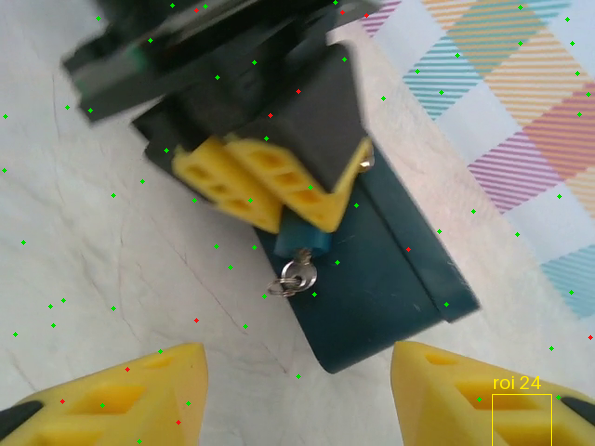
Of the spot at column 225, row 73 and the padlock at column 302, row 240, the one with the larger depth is the padlock at column 302, row 240.
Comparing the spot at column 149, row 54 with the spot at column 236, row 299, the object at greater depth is the spot at column 236, row 299.
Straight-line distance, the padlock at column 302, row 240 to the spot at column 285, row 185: 1.4 in.
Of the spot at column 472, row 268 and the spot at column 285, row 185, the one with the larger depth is the spot at column 472, row 268.
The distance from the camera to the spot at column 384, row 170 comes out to 6.7 in.
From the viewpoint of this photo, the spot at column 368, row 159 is 6.5 in away.
